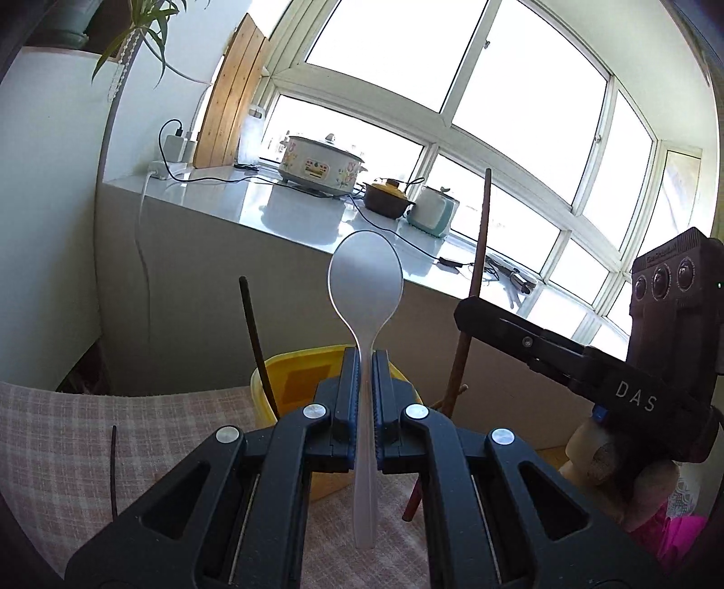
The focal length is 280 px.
How long would a straight line from the surface at (493, 152) to the surface at (500, 211) be? Reply in plain English. -> The direct distance between the surface at (493, 152) and the surface at (500, 211) works out to 28.2cm.
Are the camera and the surface at (510, 243) separated by more than 270cm? Write 1 for yes and 0 for no. -> 0
Is the surface at (493, 152) at less than 40cm from the camera? Write 1 for yes and 0 for no. -> 0
Measure the straight-line distance from the surface at (168, 357) to the surface at (133, 301). Reply in plain English. -> The actual distance between the surface at (168, 357) and the surface at (133, 301) is close to 12.2cm.
delta depth the surface at (216, 161) vs the surface at (422, 458)? Reply in plain English. -> With the surface at (422, 458) set to zero depth, the surface at (216, 161) sits at 60.4cm.
Now find how far the surface at (510, 243) is from the surface at (422, 458). Reply in plain English. -> A straight line from the surface at (422, 458) to the surface at (510, 243) would be 138.9cm long.
Does the surface at (500, 211) lie farther from the camera than the surface at (133, 301)? Write 1 for yes and 0 for no. -> 1
What's the camera depth reading for the surface at (168, 357)? Reply in plain English. -> From the lens, the surface at (168, 357) is about 41.0cm away.
